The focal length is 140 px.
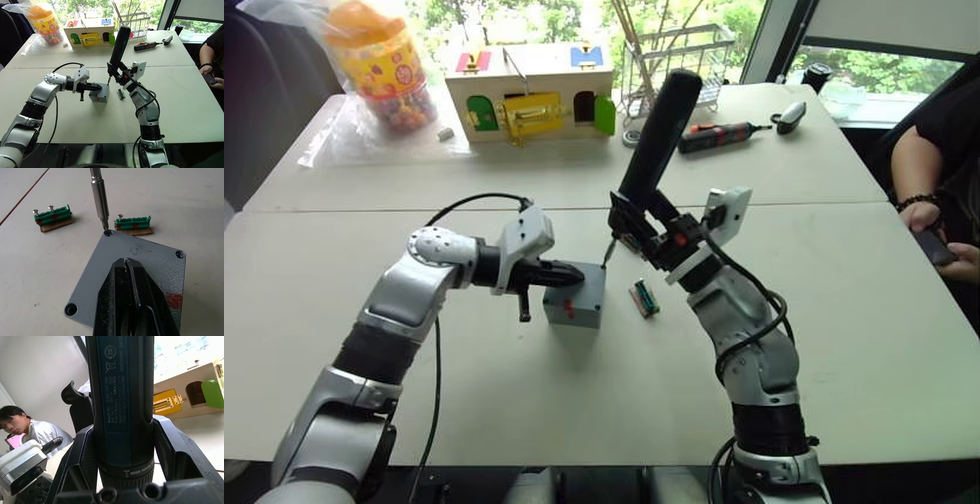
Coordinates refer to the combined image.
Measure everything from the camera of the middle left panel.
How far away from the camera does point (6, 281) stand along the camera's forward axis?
0.500 feet

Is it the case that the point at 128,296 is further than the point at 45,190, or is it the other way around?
the point at 45,190

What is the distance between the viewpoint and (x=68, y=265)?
0.166 metres

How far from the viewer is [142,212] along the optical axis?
21.7 centimetres

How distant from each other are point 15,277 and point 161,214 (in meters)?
0.215

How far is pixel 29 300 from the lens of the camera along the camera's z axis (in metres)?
0.143

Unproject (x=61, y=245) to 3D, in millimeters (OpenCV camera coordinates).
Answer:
(-67, -9, 181)

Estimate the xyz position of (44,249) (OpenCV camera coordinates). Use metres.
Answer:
(-0.088, -0.003, 0.176)

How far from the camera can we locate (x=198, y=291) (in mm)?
153

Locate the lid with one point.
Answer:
(140,258)

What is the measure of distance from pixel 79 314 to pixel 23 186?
0.261 metres

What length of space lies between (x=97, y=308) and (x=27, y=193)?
10.10 inches

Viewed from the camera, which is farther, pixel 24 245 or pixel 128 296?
pixel 24 245

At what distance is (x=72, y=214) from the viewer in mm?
212

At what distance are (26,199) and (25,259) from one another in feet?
0.391

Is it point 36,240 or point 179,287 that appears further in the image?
point 36,240

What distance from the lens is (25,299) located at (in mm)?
143

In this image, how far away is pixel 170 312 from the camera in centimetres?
6.1
